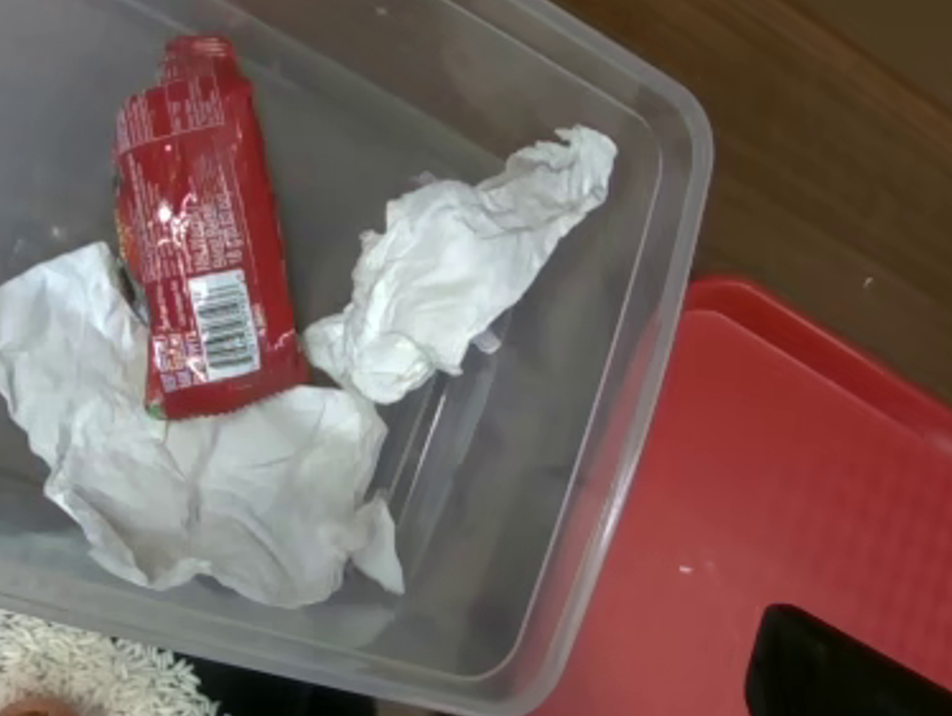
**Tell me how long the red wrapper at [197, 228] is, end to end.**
about 11.4 centimeters

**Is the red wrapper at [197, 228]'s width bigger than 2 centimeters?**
yep

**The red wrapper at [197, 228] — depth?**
about 25.1 centimeters

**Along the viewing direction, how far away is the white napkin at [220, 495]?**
about 26.2 centimeters

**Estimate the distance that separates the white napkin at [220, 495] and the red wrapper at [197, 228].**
about 8.4 centimeters

